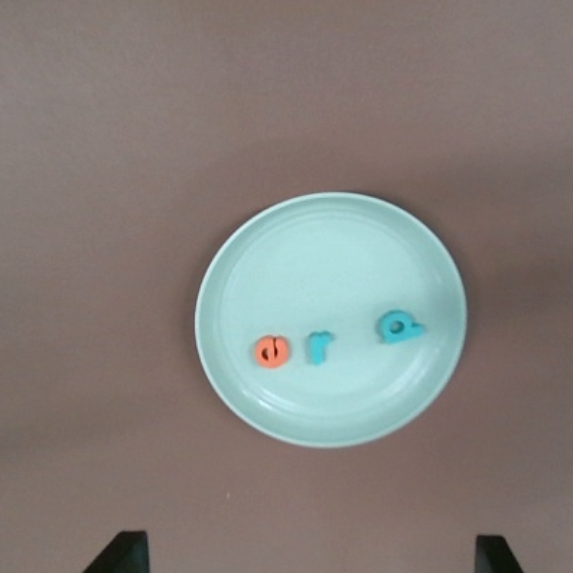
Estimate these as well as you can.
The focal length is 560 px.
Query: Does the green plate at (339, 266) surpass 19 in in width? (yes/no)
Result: no
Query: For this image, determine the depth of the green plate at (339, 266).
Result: Maybe 41.5 cm.
